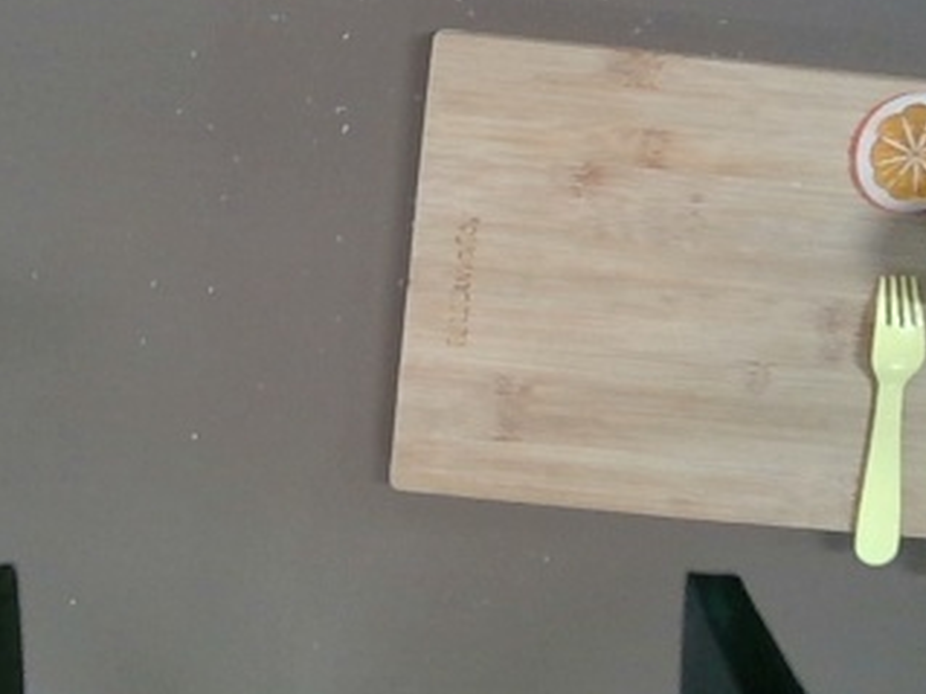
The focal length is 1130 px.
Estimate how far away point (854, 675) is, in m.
0.622
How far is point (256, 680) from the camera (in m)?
0.630
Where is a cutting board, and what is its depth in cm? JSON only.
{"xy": [651, 251], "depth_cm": 54.9}
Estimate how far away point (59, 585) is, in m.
0.617
